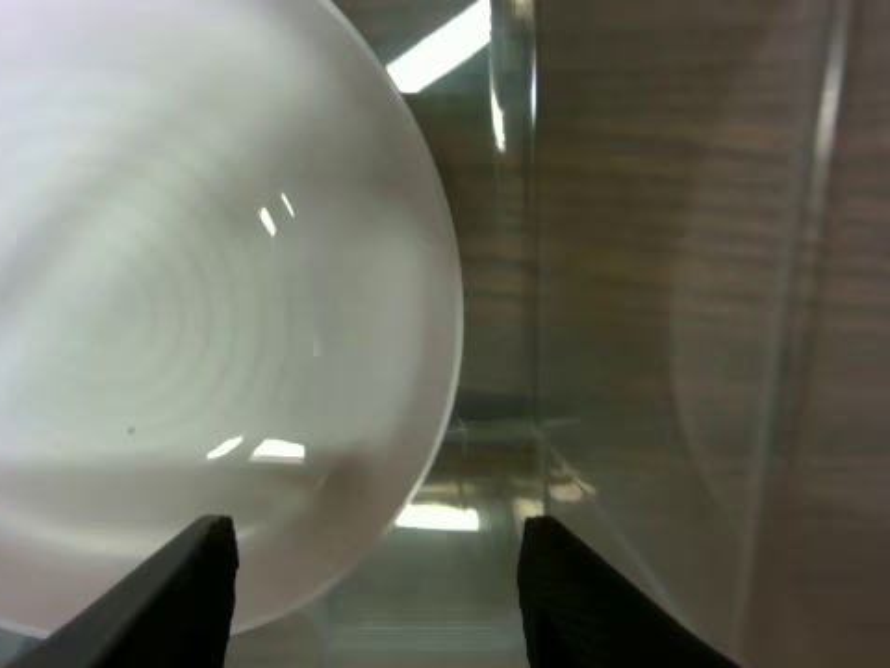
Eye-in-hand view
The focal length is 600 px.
Question: How far does the hand need to go straight ahead to be even with the white plate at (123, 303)?
Answer: 0.067 m

Question: How much should the claw move across and up or down to aim at the white plate?
Answer: Left: 0.061 m, up: 0.015 m

